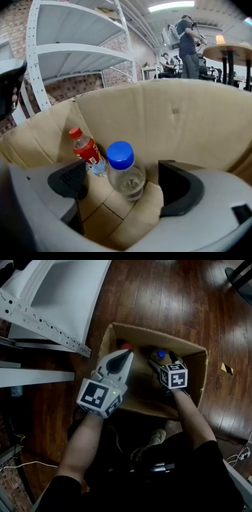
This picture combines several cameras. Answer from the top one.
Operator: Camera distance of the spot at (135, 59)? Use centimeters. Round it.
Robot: about 193 centimeters
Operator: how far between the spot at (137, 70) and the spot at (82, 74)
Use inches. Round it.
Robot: about 79 inches
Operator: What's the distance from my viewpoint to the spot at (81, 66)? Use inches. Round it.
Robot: about 22 inches
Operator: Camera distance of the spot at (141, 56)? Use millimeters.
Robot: about 2224 millimeters
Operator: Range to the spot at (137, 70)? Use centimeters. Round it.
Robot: about 212 centimeters
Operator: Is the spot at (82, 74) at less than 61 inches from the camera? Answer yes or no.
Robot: yes
